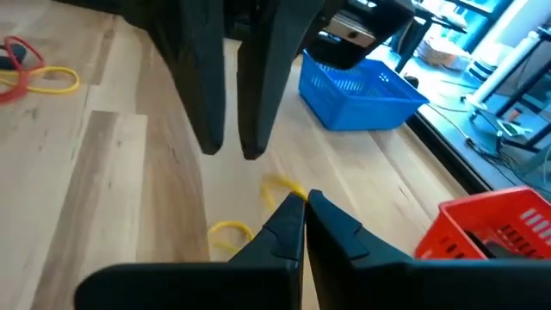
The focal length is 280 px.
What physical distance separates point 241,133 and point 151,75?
251mm

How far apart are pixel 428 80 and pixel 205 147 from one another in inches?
161.11

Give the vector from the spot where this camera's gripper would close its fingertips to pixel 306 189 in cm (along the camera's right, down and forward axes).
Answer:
(1.3, 1.3, 14.7)

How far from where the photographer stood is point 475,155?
8.293 ft

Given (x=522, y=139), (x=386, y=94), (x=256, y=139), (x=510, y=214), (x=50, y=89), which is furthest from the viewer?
(x=522, y=139)

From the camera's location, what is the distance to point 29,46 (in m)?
0.268

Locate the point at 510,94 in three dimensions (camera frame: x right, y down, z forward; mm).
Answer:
(2695, -717, 3254)

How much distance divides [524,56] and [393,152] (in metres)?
3.893

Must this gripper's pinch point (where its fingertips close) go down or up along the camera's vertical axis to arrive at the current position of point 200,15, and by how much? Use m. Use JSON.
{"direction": "up", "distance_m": 0.064}

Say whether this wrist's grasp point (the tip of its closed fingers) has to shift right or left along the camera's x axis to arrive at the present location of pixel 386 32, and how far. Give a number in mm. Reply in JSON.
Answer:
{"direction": "right", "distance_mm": 48}

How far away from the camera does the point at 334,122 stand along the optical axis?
331 millimetres

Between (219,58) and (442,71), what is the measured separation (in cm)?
454.2

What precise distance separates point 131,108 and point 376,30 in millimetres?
220

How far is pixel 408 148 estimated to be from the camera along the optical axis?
1.230 feet

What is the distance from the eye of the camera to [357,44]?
167mm

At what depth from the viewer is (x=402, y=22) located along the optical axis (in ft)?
0.484

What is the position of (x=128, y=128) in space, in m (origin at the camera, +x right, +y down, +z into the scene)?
(-0.131, -0.023, 0.239)

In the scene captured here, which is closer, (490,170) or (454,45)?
(490,170)

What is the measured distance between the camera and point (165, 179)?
0.702 feet

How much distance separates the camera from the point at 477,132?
9.663 feet

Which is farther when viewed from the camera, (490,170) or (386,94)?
(490,170)

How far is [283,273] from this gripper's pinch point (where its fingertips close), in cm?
7.6

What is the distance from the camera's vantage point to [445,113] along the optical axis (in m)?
3.076

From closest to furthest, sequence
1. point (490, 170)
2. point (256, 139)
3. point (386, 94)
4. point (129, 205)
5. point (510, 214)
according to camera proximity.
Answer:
point (256, 139) < point (129, 205) < point (510, 214) < point (386, 94) < point (490, 170)

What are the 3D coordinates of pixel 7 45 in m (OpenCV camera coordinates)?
(-0.236, -0.095, 0.239)

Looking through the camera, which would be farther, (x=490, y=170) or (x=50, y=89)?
(x=490, y=170)

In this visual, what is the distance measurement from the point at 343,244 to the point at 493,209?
0.916 ft
